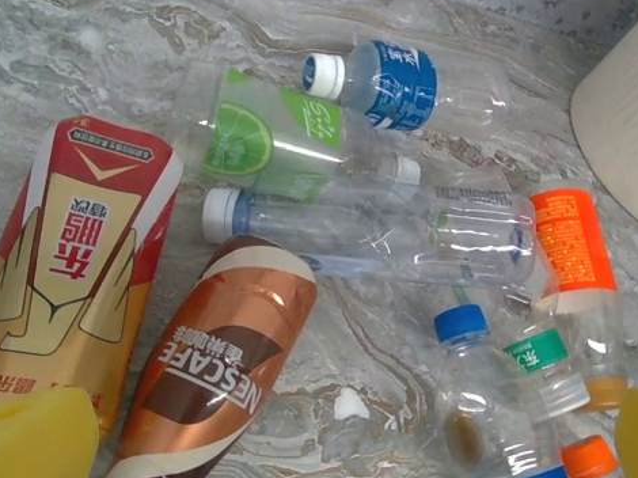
Prompt: Which should be considered farther from the gripper's fingertips, the orange-label bottle at (572, 251) or the red-gold can at (63, 265)?
Response: orange-label bottle

Prompt: Along the horizontal axis, is the blue-capped bottle at (490, 421) left of the end effector? (yes/no)
Response: No.

Prompt: Which horizontal direction in the frame leads the orange-label bottle at (572, 251) to the blue-label bottle at (402, 87)?
Response: left

Prompt: Reply with right or left: which side of the blue-capped bottle at (490, 421) is the lime-label bottle at (273, 143) on in the image?
Response: left

Prompt: To put the brown Nescafe can at (205, 387) where the orange-label bottle at (572, 251) is, should it go right or left in the photo?
Response: right

Prompt: Answer farther or closer: relative to the camera, which way must the brown Nescafe can at (205, 387) move to reach the orange-label bottle at (572, 251)?
Response: farther

Prompt: In the image, is the red-gold can at (63, 265) up or down from the blue-capped bottle at (490, 421)?
Response: up

